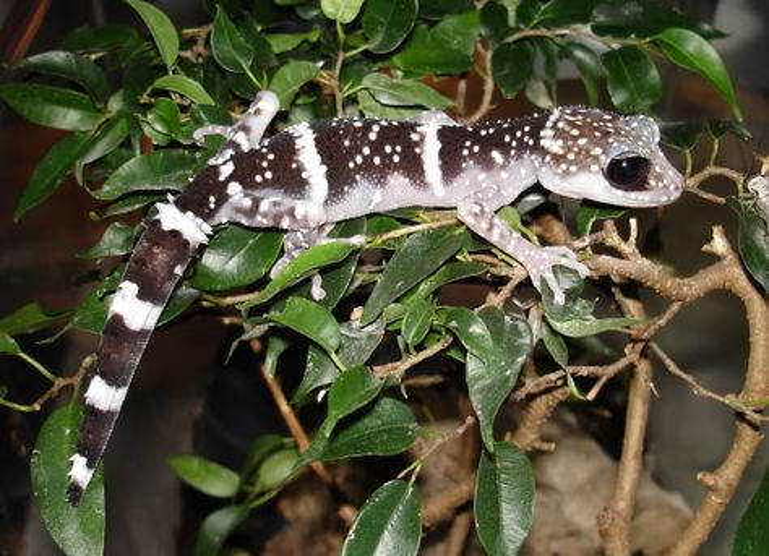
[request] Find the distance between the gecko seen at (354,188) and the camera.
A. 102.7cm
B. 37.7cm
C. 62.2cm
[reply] B
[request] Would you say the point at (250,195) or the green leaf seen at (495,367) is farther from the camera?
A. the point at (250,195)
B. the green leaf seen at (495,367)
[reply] A
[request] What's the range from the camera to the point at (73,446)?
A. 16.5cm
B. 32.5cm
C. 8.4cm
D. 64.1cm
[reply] B
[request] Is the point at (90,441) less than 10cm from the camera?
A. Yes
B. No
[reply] B
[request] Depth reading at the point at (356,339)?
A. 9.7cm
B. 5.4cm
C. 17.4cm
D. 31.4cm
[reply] D
